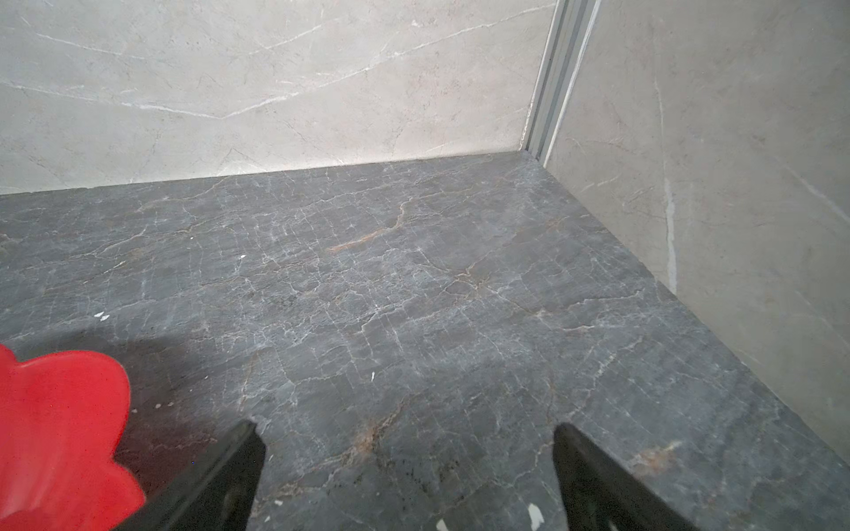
The gripper-frame move from the fingertips to the red flower-shaped fruit bowl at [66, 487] is 157 mm left, 59 mm down and 18 mm forward.
